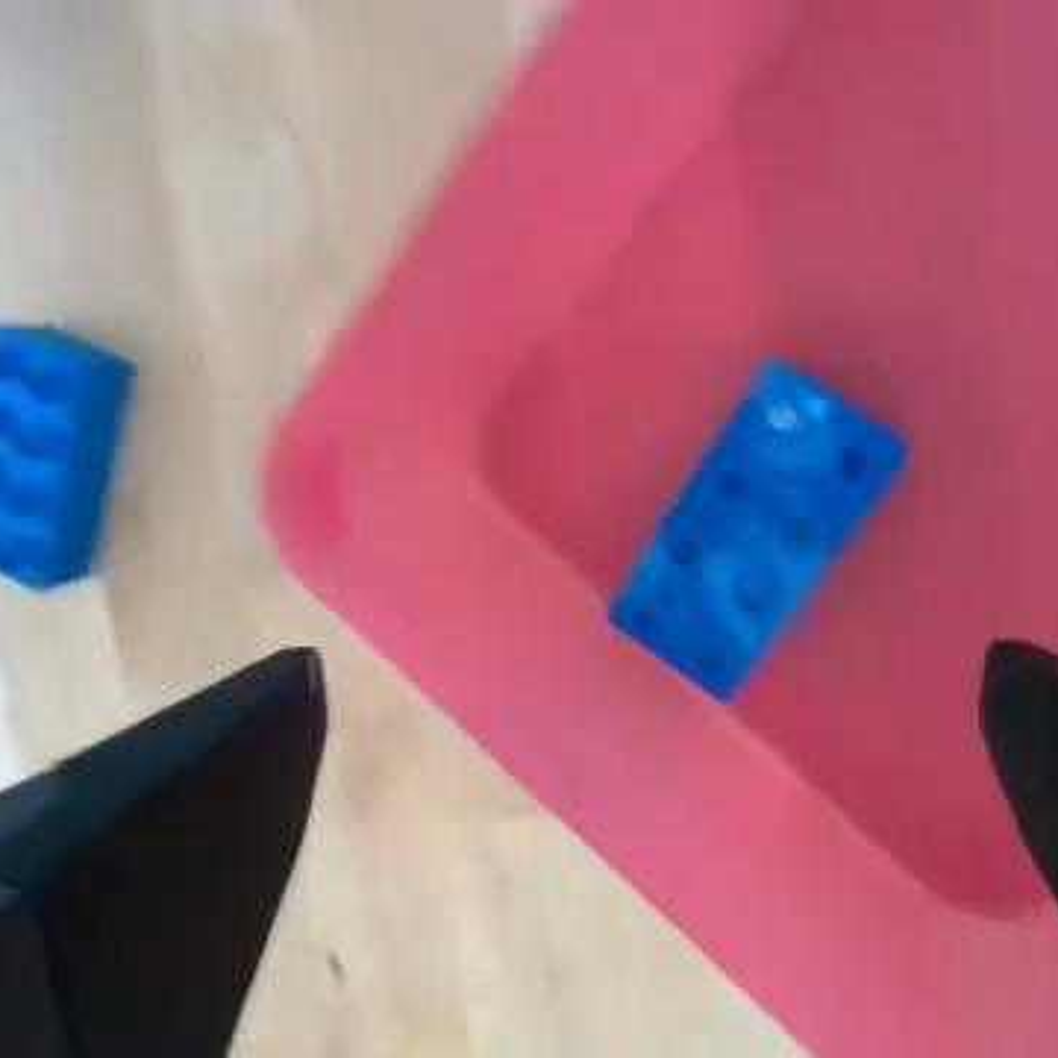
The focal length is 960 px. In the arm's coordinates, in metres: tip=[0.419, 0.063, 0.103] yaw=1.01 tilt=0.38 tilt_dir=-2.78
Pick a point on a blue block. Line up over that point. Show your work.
Blue block: pixel (792, 474)
Where the gripper would land: (750, 583)
Gap right in the picture ≈ 0.007 m
Gap up in the picture ≈ 0.022 m
Picture right, in the arm's axes = (cos(yaw), sin(yaw)) = (cos(1.01), sin(1.01)) = (0.532, 0.847)
Picture up, in the arm's axes = (-sin(yaw), cos(yaw)) = (-0.847, 0.532)
Move = gap right × picture right + gap up × picture up = 0.007 × (0.532, 0.847) + 0.022 × (-0.847, 0.532) = (-0.015, 0.018) m
Target = tip + move = (0.419, 0.063) + (-0.015, 0.018) = (0.404, 0.081) m
Length of the move = √((-0.015)² + 0.018²) = 0.023 m
Lined up to begin with (within 0.02 m)? 0.023 ≥ 0.02, so no
